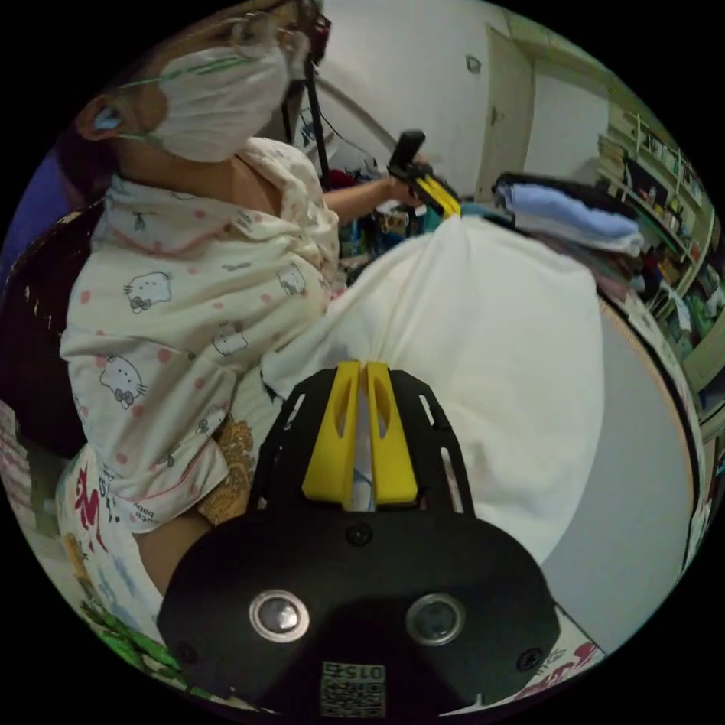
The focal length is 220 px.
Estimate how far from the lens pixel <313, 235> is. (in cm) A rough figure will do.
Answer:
Maybe 44 cm.
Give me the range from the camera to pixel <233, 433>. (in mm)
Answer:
Somewhere near 284 mm.
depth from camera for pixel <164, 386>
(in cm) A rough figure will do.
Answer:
Its depth is about 19 cm.
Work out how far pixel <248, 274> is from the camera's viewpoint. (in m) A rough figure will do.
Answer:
Approximately 0.29 m.
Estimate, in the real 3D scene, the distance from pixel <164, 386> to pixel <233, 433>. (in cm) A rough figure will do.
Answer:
Best guess: 13 cm.
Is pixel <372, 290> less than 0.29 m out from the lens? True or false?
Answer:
false
